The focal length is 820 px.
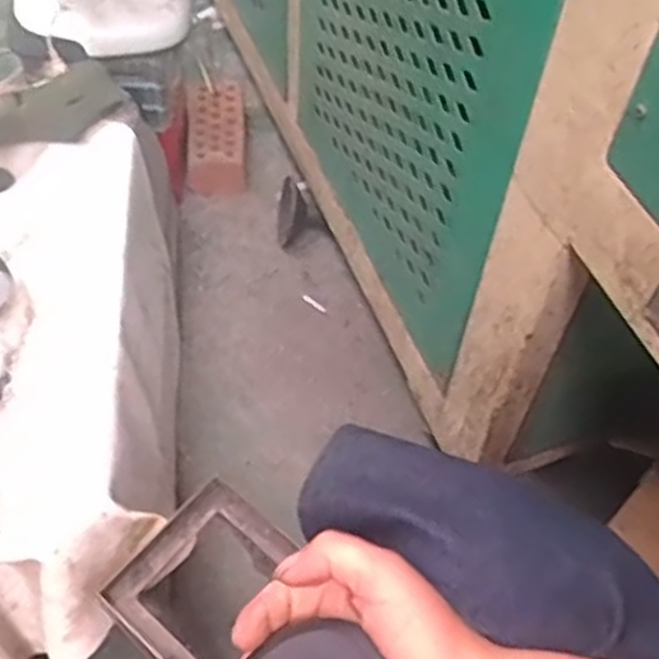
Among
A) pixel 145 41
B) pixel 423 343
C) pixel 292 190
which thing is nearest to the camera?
pixel 423 343

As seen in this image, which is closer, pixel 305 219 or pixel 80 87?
pixel 80 87

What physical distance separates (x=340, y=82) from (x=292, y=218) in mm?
407

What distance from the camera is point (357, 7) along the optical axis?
1.027 m

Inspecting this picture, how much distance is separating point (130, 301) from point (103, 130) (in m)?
0.305

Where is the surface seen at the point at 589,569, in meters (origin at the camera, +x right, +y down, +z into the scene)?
(0.131, 0.121, 0.418)

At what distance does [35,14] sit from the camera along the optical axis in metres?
1.286

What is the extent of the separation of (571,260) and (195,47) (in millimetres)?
1168

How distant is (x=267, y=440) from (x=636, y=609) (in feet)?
3.087

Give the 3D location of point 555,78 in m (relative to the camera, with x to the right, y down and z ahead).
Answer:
(0.183, -0.204, 0.660)

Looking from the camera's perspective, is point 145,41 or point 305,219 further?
point 305,219

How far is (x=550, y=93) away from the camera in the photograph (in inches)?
26.48

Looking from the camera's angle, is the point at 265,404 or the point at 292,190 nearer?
the point at 265,404

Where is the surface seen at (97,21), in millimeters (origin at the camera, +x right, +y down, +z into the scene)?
(-368, -489, 1284)

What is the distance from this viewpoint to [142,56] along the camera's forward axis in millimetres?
1331

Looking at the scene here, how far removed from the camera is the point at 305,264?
4.961ft

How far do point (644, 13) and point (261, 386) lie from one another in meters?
0.944

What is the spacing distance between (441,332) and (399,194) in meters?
0.187

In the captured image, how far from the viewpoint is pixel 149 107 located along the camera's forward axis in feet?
4.547

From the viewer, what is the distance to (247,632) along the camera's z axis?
41.3 cm

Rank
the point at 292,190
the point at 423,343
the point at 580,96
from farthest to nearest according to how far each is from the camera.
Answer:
the point at 292,190 → the point at 423,343 → the point at 580,96

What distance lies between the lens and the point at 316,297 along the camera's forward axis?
1.471 meters

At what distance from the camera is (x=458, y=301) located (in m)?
0.983
